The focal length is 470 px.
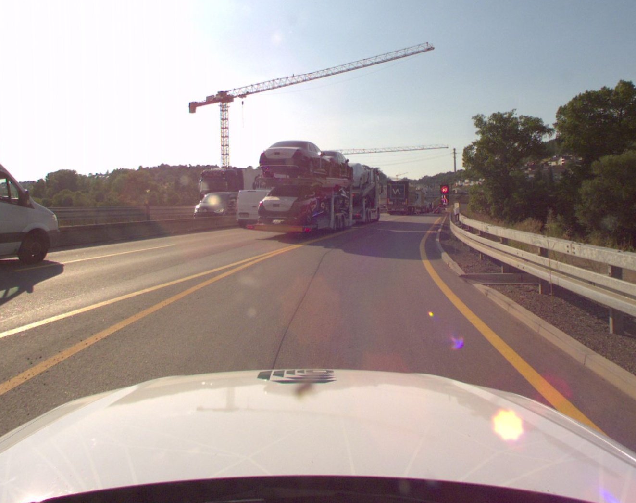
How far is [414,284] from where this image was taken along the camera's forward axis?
8384 millimetres

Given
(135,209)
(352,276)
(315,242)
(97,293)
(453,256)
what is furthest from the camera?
(135,209)

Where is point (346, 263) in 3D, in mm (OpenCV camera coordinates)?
(613, 230, 10909)

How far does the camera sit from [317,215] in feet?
67.8

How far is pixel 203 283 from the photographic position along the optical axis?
817cm

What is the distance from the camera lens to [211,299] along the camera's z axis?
6860 millimetres

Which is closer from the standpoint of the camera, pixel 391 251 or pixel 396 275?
pixel 396 275

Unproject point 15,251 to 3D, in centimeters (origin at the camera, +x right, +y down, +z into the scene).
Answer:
(-661, 1, 981)

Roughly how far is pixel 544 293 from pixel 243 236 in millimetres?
12816

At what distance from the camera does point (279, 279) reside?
8733 millimetres

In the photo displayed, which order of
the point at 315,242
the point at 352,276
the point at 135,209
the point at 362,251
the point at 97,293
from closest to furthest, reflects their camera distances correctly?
the point at 97,293
the point at 352,276
the point at 362,251
the point at 315,242
the point at 135,209

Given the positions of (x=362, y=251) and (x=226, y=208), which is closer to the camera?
(x=362, y=251)

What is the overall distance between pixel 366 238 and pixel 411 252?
509 centimetres

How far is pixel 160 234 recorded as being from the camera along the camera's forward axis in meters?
18.9

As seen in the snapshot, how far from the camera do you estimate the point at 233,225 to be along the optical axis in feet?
83.5

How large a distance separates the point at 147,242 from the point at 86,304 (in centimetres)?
991

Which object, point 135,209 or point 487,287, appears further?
point 135,209

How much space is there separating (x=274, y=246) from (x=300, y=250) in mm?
1443

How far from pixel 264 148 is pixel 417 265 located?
8.46 metres

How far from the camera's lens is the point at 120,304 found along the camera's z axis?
655cm

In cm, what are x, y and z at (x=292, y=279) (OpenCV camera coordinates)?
(-52, 48, 878)

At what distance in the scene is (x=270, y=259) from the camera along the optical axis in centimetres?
1157

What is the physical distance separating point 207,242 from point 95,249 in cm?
356
